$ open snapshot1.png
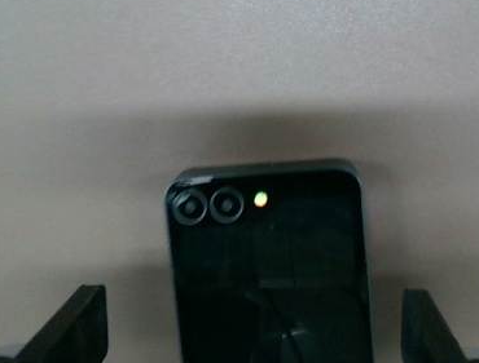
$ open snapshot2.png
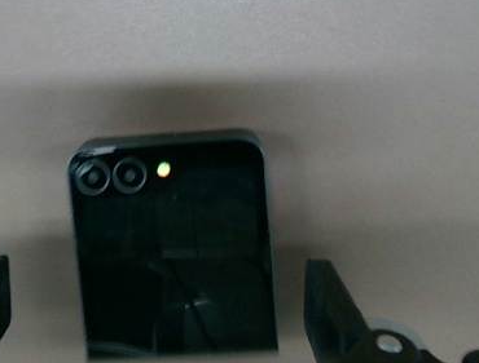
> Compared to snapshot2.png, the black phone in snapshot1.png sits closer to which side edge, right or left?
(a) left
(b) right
b
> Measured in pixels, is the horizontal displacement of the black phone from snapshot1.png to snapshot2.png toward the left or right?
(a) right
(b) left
b
